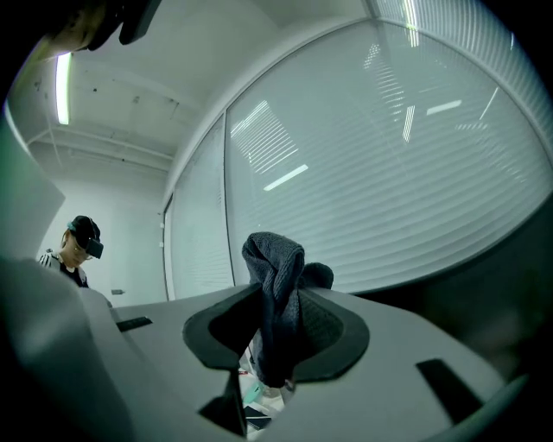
Work out how far the cloth at [274, 299] is from the camera's viewpoint. (Unit: centimeters) Roughly is fine.
Roughly 9 centimetres.

Work out how far the point at [355, 131] is from the camera's viewpoint. (Unit: centimeters) Roughly is fine.
Roughly 31 centimetres.

Work out how far the point at [158, 223] is from the camera's viewpoint. (Unit: centimeters) Roughly is fine.
Roughly 210 centimetres.

Work out how far the point at [361, 148] is from the camera's viewpoint. (Unit: centimeters) Roughly is fine.
Roughly 29 centimetres.

Work out how far the point at [258, 208] is from the camera's viewpoint. (Unit: centimeters) Roughly is fine.
Roughly 49 centimetres.

Work out how far the point at [196, 164] is from the camera's viewpoint. (Unit: centimeters) Roughly is fine.
Roughly 108 centimetres.

What is the distance between the camera and the point at [259, 263], in centimeters? Roughly is fine.
Roughly 11 centimetres.

